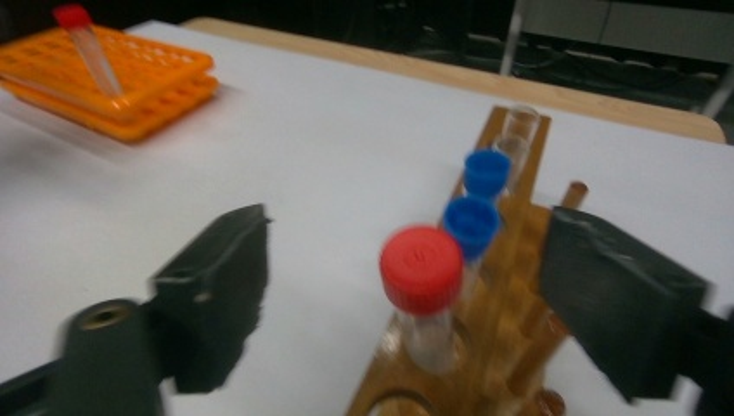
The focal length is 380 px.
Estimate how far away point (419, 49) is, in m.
2.017
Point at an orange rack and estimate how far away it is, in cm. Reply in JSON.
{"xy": [167, 82], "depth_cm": 36.3}
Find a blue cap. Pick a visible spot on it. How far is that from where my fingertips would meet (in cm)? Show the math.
Where the fingertips would meet: at (396, 229), depth: about 11.2 cm
Blue cap: at (470, 215), depth: about 11.3 cm
Ahead = object depth - fingertip depth = 11.3 - 11.2 = 0.1 cm
Right of the fingertips: about 2.2 cm
Down from the fingertips: about -0.4 cm
Distance = sqrt(ahead^2 + right^2 + down^2) = sqrt(0.1^2 + 2.2^2 + (-0.4)^2) = 2.2 cm
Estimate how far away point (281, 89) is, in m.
0.439
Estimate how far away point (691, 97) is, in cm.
156.9
